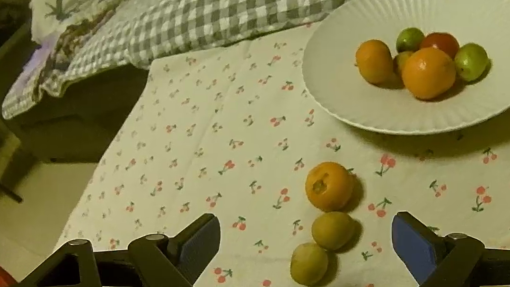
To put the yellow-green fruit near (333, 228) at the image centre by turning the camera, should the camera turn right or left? right
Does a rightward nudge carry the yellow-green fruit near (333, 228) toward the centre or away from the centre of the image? away from the centre
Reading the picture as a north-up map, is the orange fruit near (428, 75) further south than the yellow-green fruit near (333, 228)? no
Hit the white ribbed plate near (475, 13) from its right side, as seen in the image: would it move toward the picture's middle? yes
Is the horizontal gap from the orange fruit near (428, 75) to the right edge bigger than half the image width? no
